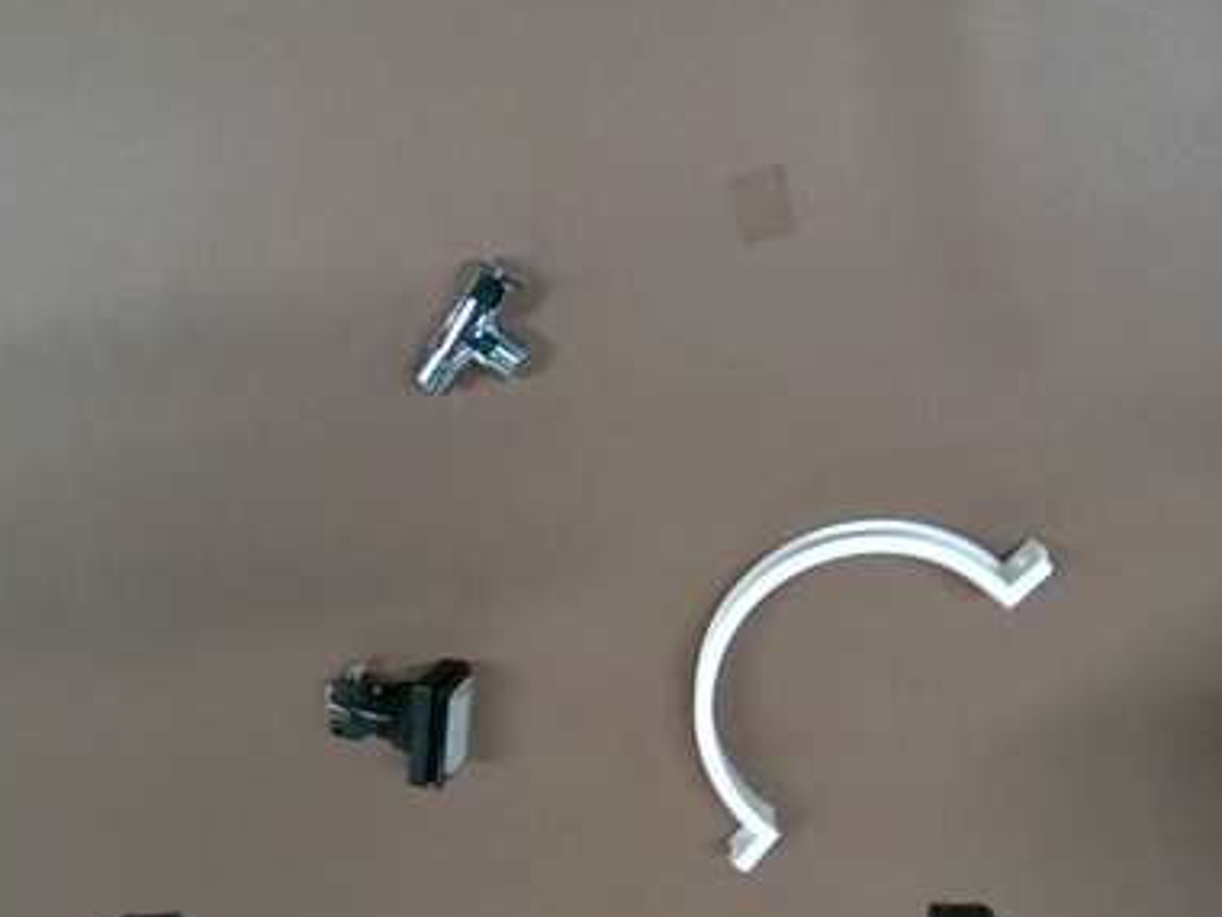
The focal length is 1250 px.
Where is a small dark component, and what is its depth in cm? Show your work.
Position in the image: (416, 712)
Edge pixels: (329, 723), (467, 723)
Size in pixels = 467 − 329 = 138 px
Actual size ≈ 6.4 cm
Depth = focal length × actual size / size in pixels = 1250 × 6.4 / 138 = 58.0 cm
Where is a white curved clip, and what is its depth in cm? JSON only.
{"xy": [1008, 577], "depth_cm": 53.8}
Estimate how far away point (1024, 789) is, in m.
0.576
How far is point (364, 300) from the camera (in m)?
0.538
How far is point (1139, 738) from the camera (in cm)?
56.8
